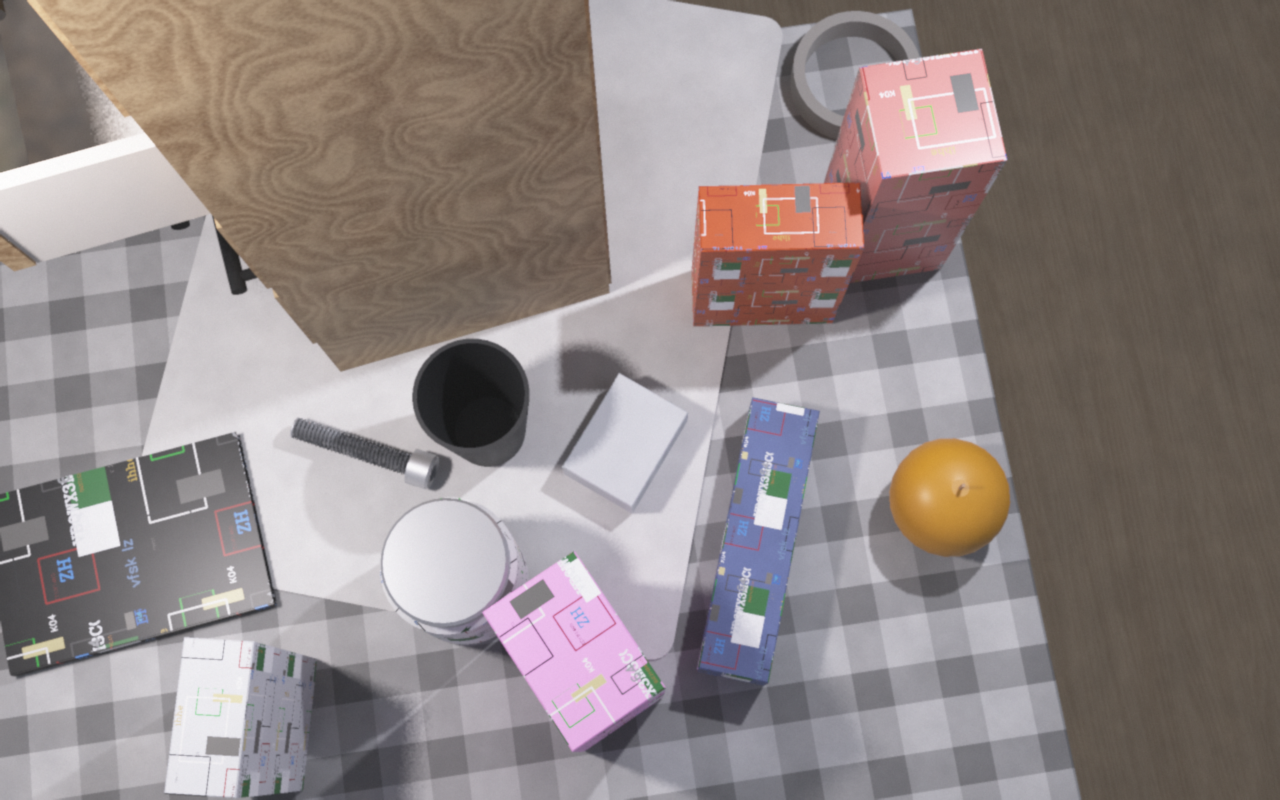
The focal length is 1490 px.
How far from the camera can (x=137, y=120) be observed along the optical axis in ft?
2.072

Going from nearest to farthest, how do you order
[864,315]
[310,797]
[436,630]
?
[436,630] < [310,797] < [864,315]

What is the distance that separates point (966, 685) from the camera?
3.282 feet

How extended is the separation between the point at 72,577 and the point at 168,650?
8.1 cm

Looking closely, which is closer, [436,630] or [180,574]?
[436,630]

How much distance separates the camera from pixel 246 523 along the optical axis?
1016mm

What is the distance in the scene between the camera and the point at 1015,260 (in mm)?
1963

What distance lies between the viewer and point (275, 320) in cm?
106.0

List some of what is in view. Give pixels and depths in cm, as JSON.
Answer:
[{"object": "box", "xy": [575, 653], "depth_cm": 85.7}]

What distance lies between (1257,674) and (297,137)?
154.2 cm

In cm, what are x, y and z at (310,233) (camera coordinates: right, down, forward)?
(-17.7, -8.9, 80.1)

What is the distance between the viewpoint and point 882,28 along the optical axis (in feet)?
3.559

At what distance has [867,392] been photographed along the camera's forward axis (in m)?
1.047

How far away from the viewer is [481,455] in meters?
0.952

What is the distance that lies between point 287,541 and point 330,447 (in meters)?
0.071

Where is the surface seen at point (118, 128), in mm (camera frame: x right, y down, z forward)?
(-280, -146, 802)

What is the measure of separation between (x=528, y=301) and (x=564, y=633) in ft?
0.864

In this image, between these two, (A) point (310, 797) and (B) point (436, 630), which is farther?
(A) point (310, 797)
